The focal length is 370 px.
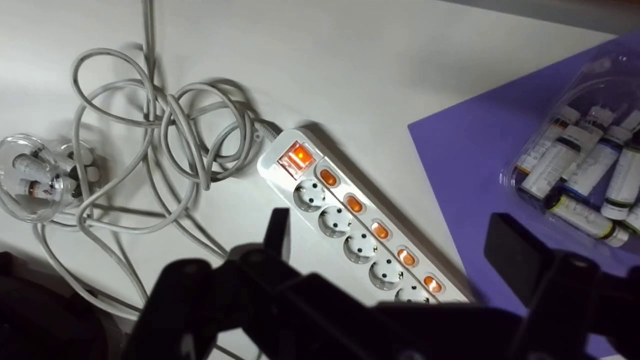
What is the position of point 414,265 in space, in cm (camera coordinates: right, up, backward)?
(10.4, -9.4, -41.3)

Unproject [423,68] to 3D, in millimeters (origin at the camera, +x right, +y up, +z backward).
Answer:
(114, 128, -412)

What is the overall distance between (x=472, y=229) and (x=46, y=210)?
0.548m

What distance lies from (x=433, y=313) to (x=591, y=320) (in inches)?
1.38

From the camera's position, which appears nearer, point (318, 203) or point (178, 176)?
point (318, 203)

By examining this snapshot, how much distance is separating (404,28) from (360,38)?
1.97 inches

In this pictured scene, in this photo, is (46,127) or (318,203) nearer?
(318,203)

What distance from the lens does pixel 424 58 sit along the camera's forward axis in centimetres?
41.0

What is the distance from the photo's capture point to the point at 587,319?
0.276ft

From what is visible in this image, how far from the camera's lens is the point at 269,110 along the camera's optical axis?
1.515 feet

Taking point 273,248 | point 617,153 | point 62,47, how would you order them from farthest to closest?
point 62,47 > point 617,153 > point 273,248

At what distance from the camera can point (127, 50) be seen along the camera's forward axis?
1.619 feet

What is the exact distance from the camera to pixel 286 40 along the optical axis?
1.454ft

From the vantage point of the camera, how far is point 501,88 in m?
0.396

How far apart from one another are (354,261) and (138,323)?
0.358m

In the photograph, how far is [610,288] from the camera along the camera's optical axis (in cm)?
11.2

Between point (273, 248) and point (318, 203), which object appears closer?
point (273, 248)

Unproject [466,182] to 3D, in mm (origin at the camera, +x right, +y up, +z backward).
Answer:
(165, -1, -420)

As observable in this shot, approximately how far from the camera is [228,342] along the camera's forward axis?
537mm

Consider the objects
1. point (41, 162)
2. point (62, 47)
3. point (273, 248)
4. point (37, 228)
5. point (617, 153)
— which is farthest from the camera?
point (37, 228)

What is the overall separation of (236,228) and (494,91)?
1.180ft

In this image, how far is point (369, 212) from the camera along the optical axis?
41.7 cm
